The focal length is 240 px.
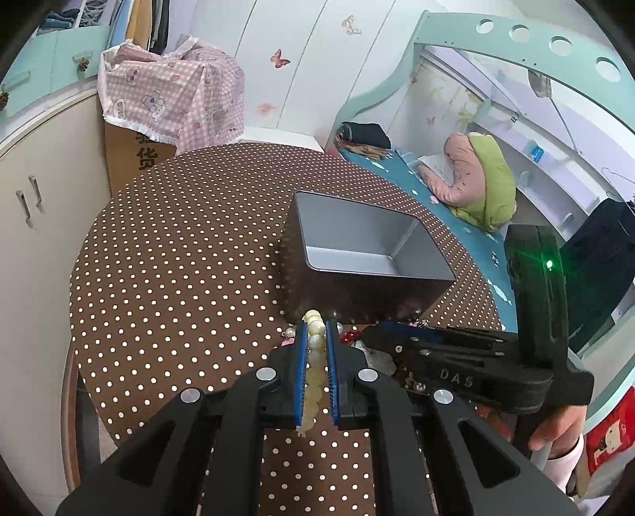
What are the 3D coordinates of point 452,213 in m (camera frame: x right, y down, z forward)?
(0.839, -0.330, 1.350)

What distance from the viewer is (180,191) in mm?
270

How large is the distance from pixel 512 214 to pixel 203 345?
1834 mm

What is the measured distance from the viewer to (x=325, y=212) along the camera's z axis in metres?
0.234

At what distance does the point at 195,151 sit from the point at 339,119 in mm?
1460

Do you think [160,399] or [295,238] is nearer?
[160,399]

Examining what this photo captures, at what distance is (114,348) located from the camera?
12.9cm

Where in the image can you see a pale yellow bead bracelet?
(316, 357)

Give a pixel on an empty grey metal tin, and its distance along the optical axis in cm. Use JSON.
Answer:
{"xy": [369, 246], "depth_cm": 28.4}

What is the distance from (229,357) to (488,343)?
0.200 metres

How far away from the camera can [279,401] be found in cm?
7.1

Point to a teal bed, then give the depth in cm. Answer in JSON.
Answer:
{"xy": [397, 167], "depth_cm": 155.4}

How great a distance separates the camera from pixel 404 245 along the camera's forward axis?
0.279 meters

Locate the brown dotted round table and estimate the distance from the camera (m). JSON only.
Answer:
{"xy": [179, 258], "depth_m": 0.206}

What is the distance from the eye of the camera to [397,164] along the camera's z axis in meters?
1.594

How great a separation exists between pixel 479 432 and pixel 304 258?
13.5 centimetres

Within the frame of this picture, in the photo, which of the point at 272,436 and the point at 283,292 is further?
the point at 283,292

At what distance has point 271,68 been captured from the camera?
115.2 centimetres

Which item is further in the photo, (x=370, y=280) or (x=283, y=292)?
(x=283, y=292)

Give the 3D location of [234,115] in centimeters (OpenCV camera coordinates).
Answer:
(-45.7, -82.5, 110.9)

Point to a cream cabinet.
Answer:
[40, 206]

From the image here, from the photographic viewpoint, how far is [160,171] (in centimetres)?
28.7
